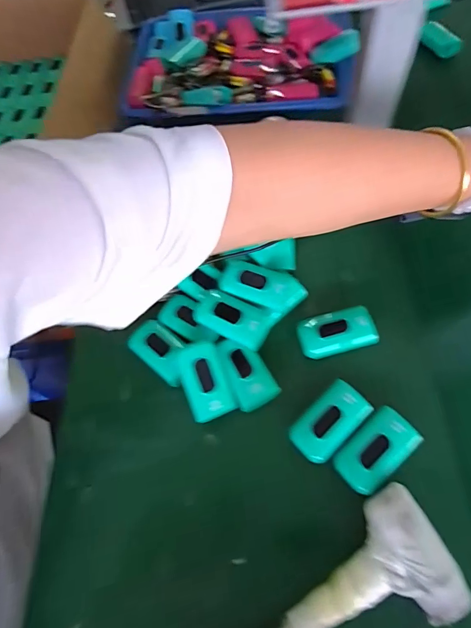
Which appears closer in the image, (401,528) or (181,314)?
(401,528)

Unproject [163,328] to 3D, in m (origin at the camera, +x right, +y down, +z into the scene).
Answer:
(-0.070, 0.013, 0.390)

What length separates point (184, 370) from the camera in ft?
1.138

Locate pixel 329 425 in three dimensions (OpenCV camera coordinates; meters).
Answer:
(0.078, 0.091, 0.320)

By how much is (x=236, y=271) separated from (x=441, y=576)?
27.8cm

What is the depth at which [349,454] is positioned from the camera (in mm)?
312

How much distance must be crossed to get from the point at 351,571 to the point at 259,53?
2.073 ft

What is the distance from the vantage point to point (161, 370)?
37.0 cm

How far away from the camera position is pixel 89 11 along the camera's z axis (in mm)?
631

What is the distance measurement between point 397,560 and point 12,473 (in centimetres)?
38.3

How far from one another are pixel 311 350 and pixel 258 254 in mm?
104

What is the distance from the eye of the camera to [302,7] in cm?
24.8

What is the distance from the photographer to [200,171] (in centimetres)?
20.4

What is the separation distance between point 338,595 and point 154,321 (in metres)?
0.266

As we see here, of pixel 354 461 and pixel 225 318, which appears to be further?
pixel 225 318

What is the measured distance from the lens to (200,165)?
0.670ft

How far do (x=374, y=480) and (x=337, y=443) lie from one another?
0.037m

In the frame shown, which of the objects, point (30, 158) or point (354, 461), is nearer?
point (30, 158)

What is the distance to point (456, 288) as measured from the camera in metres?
0.515

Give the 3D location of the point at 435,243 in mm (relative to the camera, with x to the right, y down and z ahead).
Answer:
(280, -99, 518)

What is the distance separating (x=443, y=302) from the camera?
52.6 cm

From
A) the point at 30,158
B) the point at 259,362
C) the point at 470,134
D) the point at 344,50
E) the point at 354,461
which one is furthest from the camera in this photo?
the point at 344,50

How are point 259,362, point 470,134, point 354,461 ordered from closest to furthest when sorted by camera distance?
point 470,134 → point 354,461 → point 259,362
